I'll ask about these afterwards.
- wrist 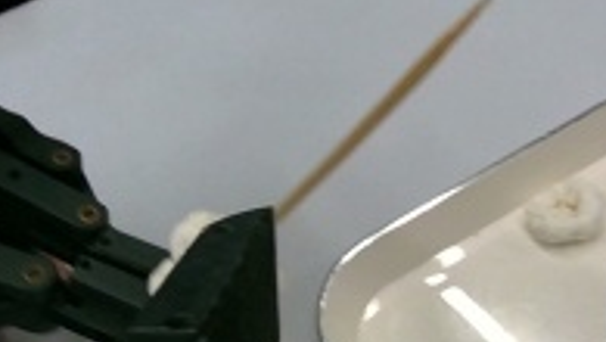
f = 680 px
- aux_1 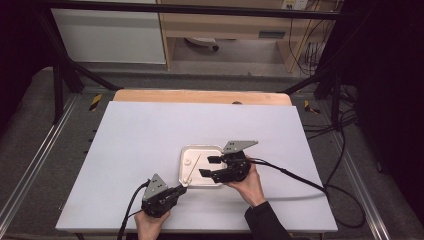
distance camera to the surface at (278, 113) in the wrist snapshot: 31.2cm
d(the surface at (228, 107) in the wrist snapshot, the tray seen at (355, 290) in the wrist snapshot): 14.0cm
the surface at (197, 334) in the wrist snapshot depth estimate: 7.0cm
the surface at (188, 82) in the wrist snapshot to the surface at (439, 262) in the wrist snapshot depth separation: 13.0cm
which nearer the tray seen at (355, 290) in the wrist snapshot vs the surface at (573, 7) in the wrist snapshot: The tray seen at (355, 290) in the wrist snapshot
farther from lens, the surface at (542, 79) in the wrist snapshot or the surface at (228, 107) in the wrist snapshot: The surface at (228, 107) in the wrist snapshot
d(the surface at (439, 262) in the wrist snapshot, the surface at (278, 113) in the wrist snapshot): 12.0cm
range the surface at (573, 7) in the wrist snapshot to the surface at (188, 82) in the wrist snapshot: 18.9cm
